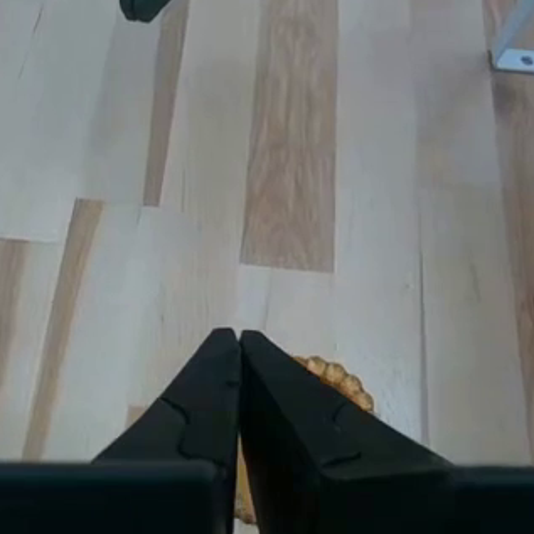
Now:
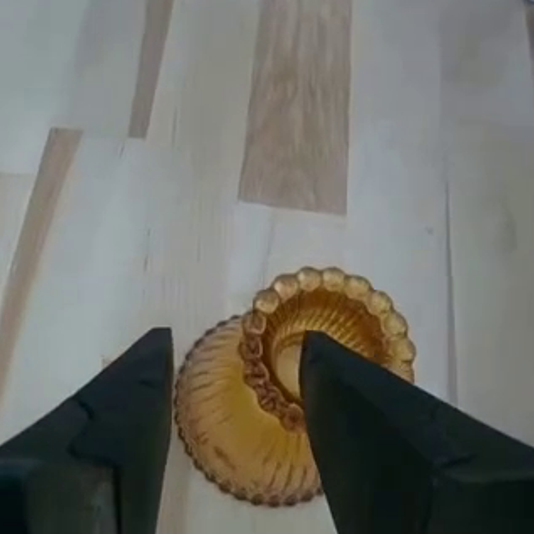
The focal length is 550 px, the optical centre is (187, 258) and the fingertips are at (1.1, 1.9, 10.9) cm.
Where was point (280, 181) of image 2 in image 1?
[276, 243]
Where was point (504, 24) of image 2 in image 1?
[472, 91]
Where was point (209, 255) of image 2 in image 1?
[217, 312]
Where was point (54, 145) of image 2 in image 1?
[79, 215]
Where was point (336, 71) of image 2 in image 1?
[323, 139]
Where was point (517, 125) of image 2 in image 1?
[482, 185]
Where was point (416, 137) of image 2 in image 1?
[394, 199]
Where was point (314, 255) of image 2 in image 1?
[306, 310]
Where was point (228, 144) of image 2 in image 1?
[230, 209]
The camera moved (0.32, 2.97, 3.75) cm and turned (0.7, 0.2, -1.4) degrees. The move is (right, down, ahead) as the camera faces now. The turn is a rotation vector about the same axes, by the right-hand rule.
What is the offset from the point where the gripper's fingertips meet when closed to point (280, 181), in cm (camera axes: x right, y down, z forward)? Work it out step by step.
Same point in image 1: (276, 243)
Lens distortion: small
With the camera's turn undone = (276, 243) rotated by (-0.7, -0.2, 1.4) degrees = (274, 252)
Parallax in y = 252 − 181 = 71 px
Pixels from centre = 252 − 258 = -6 px
Depth = (focal length × move down − pixels from centre × move ahead) ÷ parallax = (550 × 2.97 − (-6) × 3.75) ÷ 71 = (1633.5 − (-22.5)) ÷ 71 = 1656 ÷ 71 = 23.3 cm
Right of the camera = (x − centre x) × depth ÷ focal length = (280 − 187) × 23.3 ÷ 550 = 3.9 cm
Down from the camera = (y − centre y) × depth ÷ focal length = (181 − 258) × 23.3 ÷ 550 = -3.3 cm
Offset = (right, down, depth) − fingertips = (3.9, -3.3, 23.3) − (1.1, 1.9, 10.9) = (2.8, -5.2, 12.4) cm
Between the fingers? no
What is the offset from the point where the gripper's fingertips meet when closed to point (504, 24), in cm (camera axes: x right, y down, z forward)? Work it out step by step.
Same point in image 1: (472, 91)
Lens distortion: small
With the camera's turn undone = (472, 91) rotated by (-0.7, -0.2, 1.4) degrees = (472, 106)
Parallax in y = 106 − 24 = 82 px
Pixels from centre = 106 − 258 = -152 px
Depth = (focal length × move down − pixels from centre × move ahead) ÷ parallax = (550 × 2.97 − (-152) × 3.75) ÷ 82 = (1633.5 − (-570)) ÷ 82 = 2203.5 ÷ 82 = 26.9 cm
Right of the camera ≈ 15.7 cm
Down from the camera ≈ -11.6 cm
Offset = (right, down, depth) − fingertips = (15.7, -11.6, 26.9) − (1.1, 1.9, 10.9) = (14.6, -13.5, 16.0) cm
Between the fingers? no
